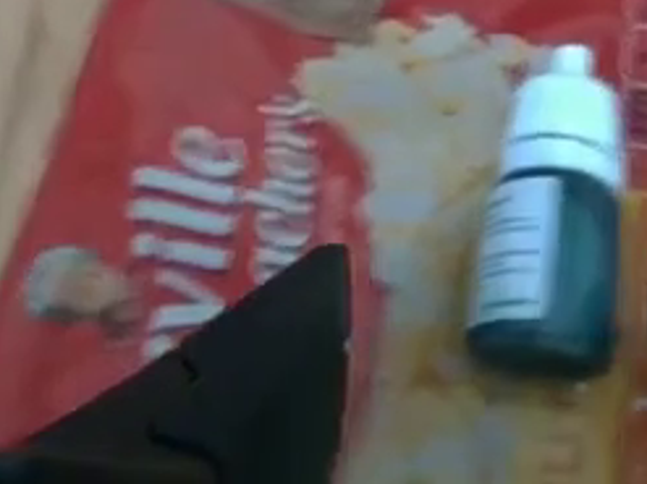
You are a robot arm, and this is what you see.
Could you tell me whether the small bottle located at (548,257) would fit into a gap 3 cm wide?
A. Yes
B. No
A
